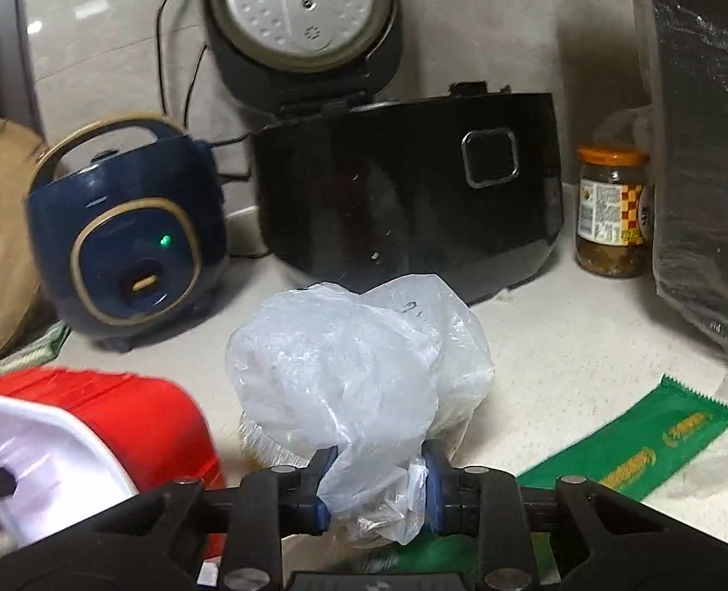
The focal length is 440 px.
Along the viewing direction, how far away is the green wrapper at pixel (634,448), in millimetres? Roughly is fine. About 172 mm
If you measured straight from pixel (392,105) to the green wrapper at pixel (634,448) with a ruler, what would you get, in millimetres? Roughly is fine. About 246 mm
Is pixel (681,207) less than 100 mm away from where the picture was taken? Nope
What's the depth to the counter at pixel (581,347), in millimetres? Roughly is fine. About 281 mm
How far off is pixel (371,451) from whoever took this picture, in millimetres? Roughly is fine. About 117 mm
